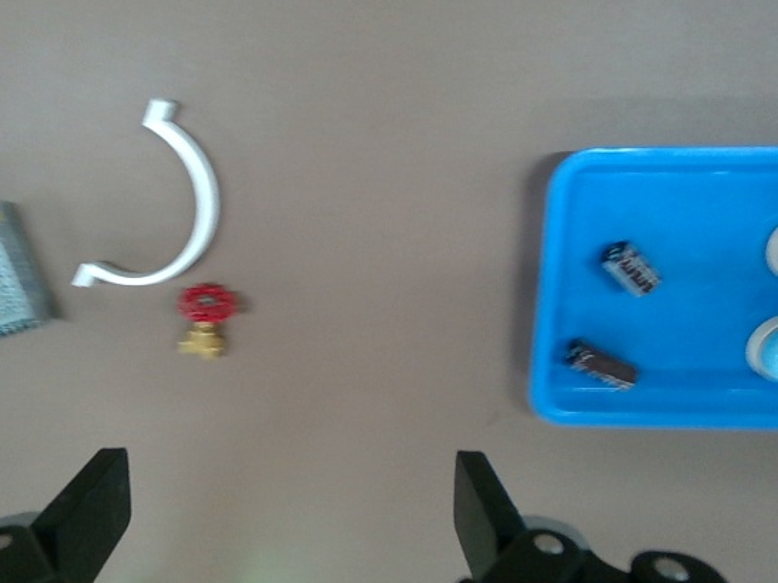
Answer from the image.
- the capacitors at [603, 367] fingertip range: 44.6 cm
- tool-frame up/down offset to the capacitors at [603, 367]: down 5.9 cm
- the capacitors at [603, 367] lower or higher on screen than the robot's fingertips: higher
